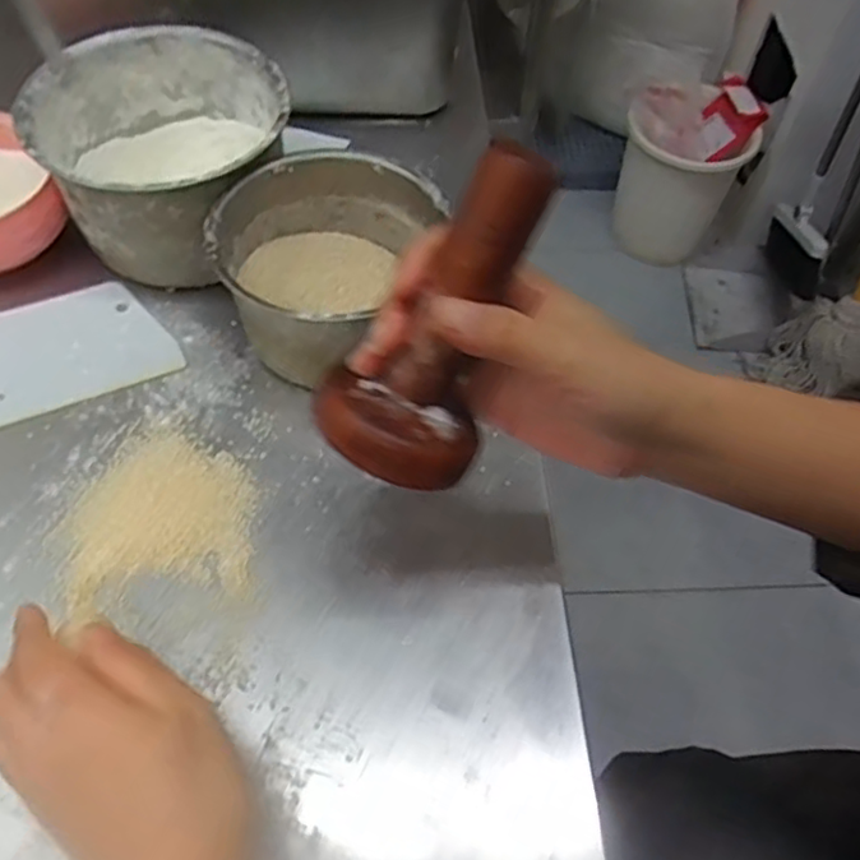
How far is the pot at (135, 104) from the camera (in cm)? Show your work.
Edge pixels: (10, 112), (290, 112)
Real size ≈ 17.7 cm
Size in the image = 290 - 10 = 280 px
Focal length ≈ 770 px
Depth = focal length * real size / size in the image = 770 * 17.7 / 280 = 48.7 cm
